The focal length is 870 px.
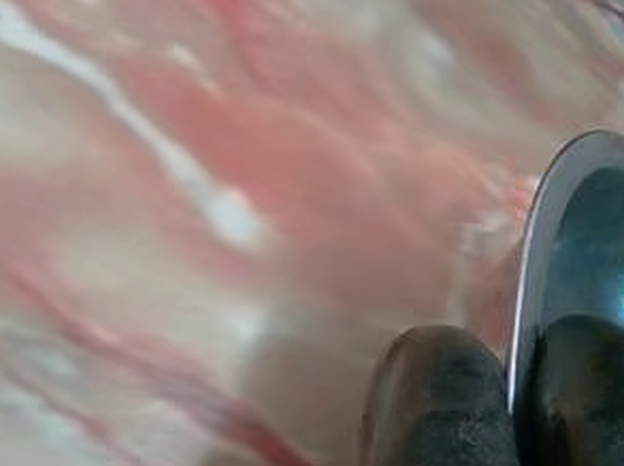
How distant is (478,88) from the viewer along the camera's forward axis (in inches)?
11.92

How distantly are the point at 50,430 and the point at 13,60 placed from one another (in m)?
0.082

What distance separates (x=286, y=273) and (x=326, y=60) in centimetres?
8.4

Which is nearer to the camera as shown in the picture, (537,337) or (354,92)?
(537,337)

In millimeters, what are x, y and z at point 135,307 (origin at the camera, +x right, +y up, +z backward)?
(-32, -14, -167)

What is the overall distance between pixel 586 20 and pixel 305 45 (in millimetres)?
220

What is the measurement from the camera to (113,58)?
205mm

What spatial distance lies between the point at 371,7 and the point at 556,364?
220 millimetres

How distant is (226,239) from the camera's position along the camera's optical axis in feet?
0.627

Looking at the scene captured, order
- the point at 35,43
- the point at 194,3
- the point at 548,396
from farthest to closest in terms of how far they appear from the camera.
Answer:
the point at 194,3, the point at 35,43, the point at 548,396

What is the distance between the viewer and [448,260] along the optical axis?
0.233 metres

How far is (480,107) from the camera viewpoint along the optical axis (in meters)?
0.295

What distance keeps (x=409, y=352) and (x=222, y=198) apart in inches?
4.54

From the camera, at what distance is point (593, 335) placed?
0.090m

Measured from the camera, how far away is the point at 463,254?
0.783 feet

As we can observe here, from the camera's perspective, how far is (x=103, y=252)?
171mm

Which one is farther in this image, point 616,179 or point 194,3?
point 194,3

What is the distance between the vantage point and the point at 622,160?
16.8 cm

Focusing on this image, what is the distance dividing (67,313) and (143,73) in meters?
0.071

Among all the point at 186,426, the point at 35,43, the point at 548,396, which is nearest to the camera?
the point at 548,396

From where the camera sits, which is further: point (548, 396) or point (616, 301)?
point (616, 301)

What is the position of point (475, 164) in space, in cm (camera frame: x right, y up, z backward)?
(5.2, 2.1, -27.1)

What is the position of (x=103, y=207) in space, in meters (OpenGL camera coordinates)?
(-0.040, 0.004, -0.178)
